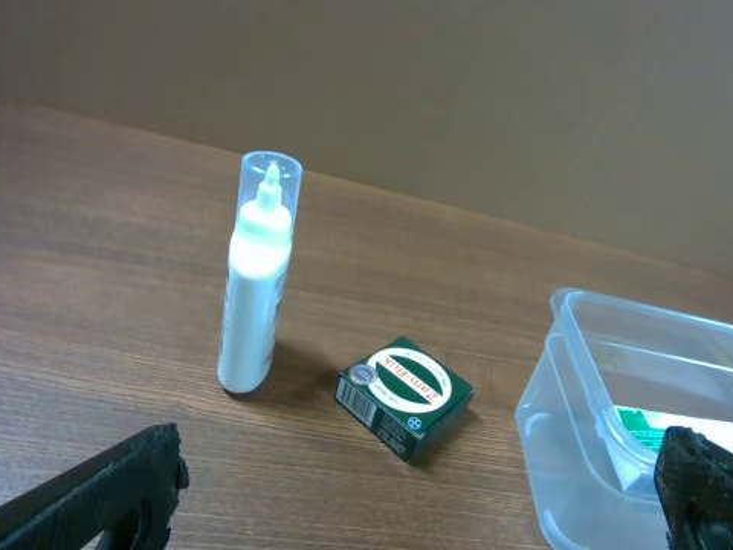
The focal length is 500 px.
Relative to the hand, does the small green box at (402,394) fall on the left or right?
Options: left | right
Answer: left
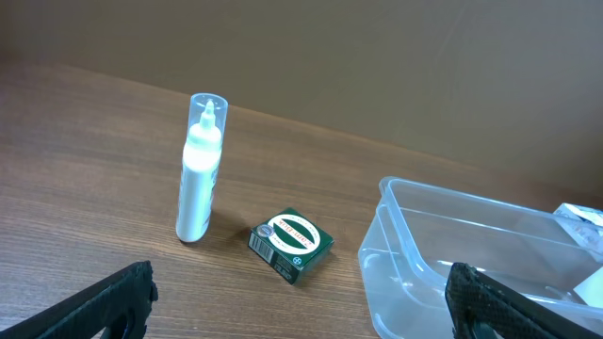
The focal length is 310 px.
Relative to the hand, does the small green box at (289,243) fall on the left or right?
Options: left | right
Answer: left
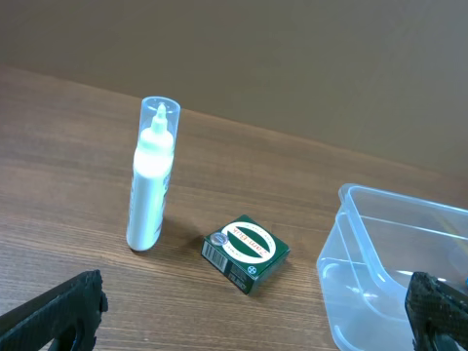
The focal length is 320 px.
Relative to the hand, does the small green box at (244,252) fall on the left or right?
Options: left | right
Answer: left
